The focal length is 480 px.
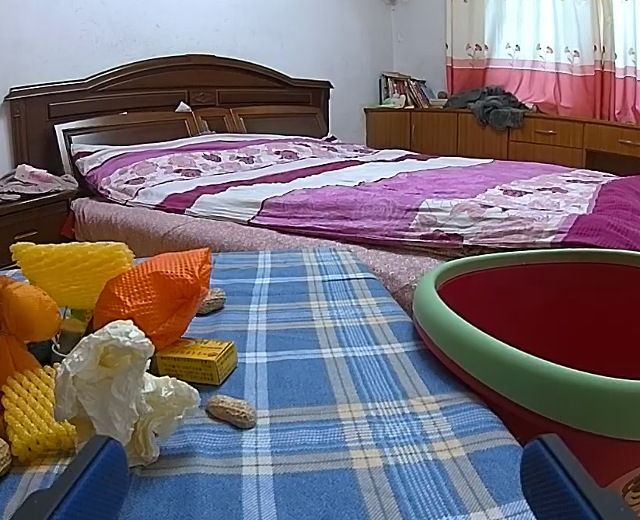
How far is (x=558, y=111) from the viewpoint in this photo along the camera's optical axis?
2949 millimetres

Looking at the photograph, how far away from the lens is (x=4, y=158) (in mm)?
1719

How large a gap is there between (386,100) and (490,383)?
12.176 ft

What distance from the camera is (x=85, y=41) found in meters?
1.909

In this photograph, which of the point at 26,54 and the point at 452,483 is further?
the point at 26,54

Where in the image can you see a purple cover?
(382,191)

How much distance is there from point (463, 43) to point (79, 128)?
8.926 ft

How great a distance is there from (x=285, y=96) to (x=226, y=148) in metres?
0.847

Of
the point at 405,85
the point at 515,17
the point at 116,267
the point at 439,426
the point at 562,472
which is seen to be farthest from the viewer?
the point at 405,85

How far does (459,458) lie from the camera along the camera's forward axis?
19.1 centimetres

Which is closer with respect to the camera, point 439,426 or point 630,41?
point 439,426

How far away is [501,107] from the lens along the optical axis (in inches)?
114.14

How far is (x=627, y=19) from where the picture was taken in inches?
93.86

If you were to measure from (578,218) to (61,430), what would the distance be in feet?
2.460

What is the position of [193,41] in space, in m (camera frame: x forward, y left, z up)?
(2.369, 0.689, 1.211)

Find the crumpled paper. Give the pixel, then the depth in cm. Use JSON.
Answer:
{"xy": [122, 385], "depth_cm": 16.4}

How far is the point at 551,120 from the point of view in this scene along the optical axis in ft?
8.877

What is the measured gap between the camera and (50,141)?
1848 millimetres

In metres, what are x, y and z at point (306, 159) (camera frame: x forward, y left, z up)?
(2.199, 0.061, 0.469)
